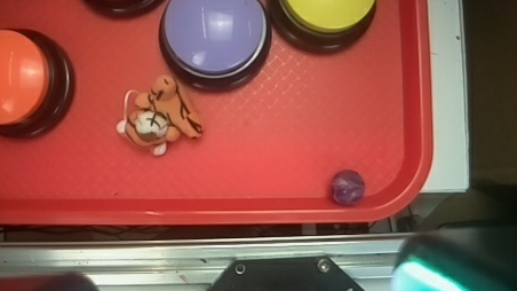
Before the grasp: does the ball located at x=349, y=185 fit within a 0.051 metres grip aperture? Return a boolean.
True
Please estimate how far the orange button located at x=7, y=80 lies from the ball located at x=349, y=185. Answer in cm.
25.7 centimetres.
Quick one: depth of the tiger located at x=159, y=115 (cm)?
26.5 centimetres.
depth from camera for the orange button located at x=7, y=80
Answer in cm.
25.8 centimetres.
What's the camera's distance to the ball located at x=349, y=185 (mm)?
279 millimetres.
